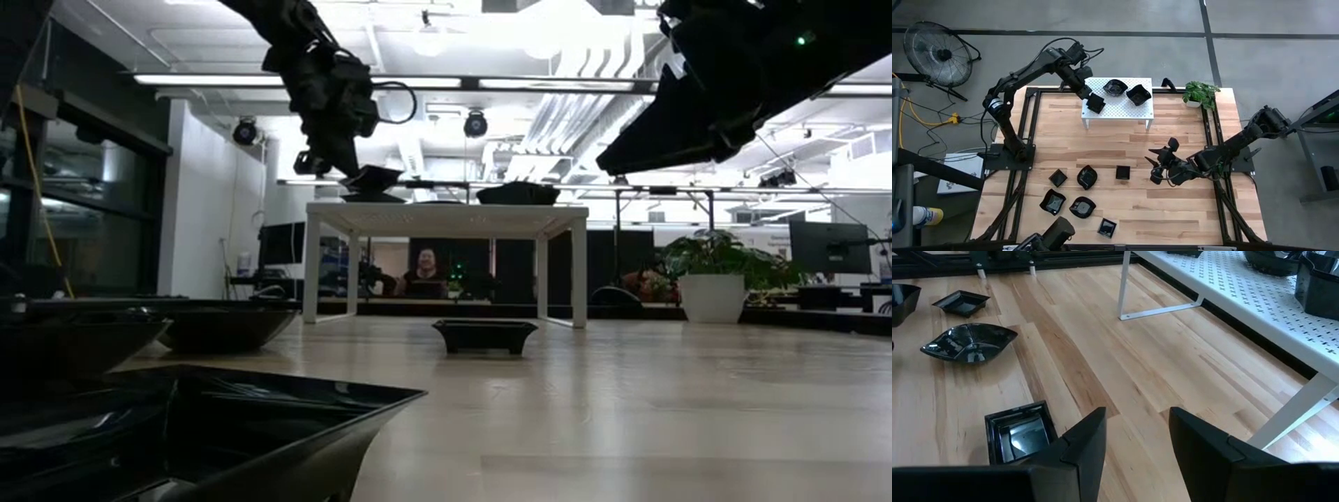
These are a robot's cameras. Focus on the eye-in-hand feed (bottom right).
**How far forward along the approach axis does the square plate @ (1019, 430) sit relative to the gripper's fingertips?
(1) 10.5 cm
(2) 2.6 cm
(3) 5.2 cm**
1

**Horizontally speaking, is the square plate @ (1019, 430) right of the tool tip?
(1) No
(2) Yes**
1

